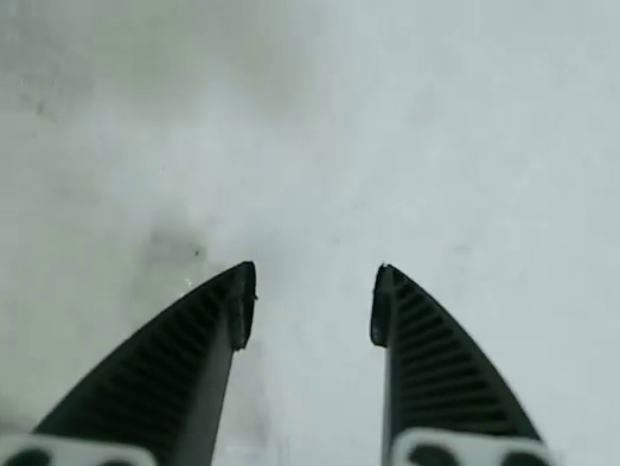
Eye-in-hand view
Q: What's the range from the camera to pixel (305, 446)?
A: 22.9 centimetres.
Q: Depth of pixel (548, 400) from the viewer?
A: 20.7 centimetres.
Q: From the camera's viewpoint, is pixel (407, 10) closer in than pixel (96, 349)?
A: Yes.
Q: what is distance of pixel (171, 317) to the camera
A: 11.1 centimetres.
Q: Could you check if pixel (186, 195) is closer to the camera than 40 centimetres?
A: Yes.
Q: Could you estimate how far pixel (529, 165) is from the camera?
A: 16.3 centimetres.
